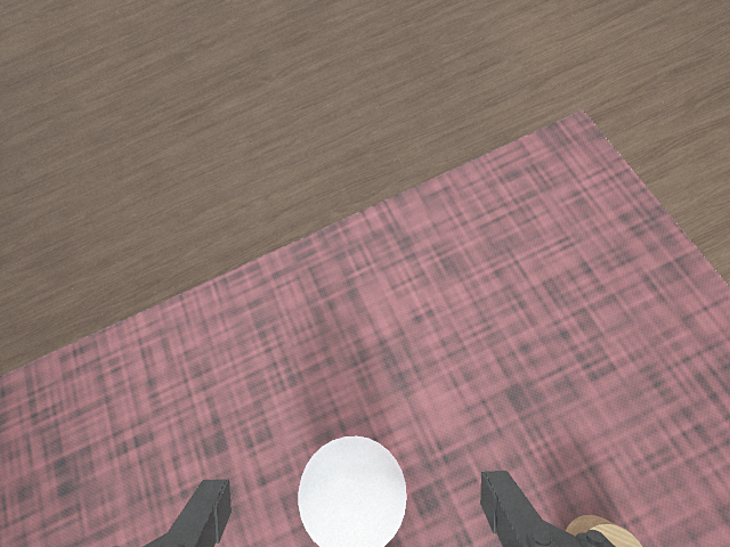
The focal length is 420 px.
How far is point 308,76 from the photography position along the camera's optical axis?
4.133ft

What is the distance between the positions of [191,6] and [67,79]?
466mm

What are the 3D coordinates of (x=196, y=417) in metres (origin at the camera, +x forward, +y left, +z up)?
(0.273, 0.109, -0.093)

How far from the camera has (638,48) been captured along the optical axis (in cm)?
116.6

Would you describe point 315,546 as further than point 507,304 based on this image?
No

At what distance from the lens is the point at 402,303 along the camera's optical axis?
0.929ft

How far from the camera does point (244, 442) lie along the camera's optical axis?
0.26m

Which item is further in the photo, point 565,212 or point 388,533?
point 565,212

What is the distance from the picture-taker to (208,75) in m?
1.30

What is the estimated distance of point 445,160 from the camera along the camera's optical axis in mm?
1115

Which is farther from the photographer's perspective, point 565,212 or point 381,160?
point 381,160

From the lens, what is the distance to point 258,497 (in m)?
0.25

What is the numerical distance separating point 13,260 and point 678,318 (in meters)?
1.47

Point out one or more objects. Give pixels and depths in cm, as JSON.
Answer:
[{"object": "ball", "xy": [353, 495], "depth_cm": 19.7}]

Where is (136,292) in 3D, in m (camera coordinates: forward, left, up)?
(1.084, 0.588, -0.048)

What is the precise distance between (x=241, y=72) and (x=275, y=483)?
4.331 feet

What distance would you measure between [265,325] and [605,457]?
222 mm

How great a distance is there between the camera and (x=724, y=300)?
26.2 cm
